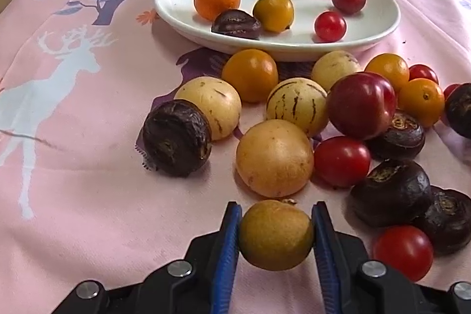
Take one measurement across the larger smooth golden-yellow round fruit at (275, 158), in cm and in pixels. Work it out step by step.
Actual size: about 4.0 cm
Opposite edges: (236, 158), (313, 158)
Size in the image = 313 - 236 = 77 px
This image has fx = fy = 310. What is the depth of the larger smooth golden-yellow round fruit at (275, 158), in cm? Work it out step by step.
Distance from the camera = focal length * actual size / size in the image = 310 * 4.0 / 77 = 16.1 cm
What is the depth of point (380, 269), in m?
0.08
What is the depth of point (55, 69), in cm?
22.5
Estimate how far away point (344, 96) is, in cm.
16.3
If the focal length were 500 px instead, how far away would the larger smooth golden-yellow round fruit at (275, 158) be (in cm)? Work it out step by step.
Distance from the camera = focal length * actual size / size in the image = 500 * 4.0 / 77 = 26.0 cm
